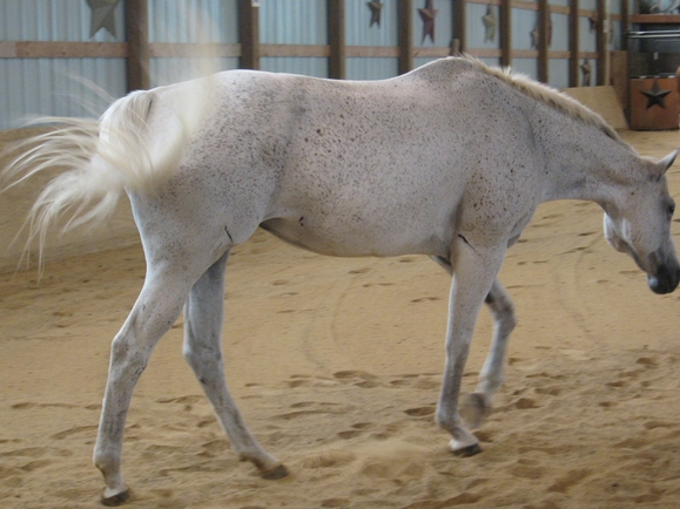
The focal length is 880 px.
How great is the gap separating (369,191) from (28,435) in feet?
6.53

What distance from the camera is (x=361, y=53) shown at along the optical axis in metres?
12.5

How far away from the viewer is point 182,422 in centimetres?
427

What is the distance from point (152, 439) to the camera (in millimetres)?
4054

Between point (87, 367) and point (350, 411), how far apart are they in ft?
5.64

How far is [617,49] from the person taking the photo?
21239mm

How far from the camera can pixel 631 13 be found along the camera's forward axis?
21942mm

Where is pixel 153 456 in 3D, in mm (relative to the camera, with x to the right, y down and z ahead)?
(-813, 882, 3835)

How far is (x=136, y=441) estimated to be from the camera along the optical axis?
13.2 feet

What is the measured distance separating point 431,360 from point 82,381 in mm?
2023

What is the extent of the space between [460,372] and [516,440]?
0.42 meters

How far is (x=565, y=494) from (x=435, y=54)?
1172 cm

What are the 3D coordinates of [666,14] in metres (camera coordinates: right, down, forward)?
(7.92, -5.83, 21.38)

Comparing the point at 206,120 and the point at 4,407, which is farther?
the point at 4,407

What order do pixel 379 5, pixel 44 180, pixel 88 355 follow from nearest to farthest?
1. pixel 88 355
2. pixel 44 180
3. pixel 379 5

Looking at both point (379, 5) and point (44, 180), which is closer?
point (44, 180)

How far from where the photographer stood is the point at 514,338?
568 centimetres

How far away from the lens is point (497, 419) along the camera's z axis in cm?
432

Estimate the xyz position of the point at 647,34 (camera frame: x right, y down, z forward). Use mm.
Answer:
(7359, -5267, 21083)

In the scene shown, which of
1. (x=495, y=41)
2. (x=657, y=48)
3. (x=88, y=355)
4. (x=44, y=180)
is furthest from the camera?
(x=657, y=48)

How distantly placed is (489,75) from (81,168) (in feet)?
6.11

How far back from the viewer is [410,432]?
13.6ft

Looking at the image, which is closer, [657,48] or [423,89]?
[423,89]
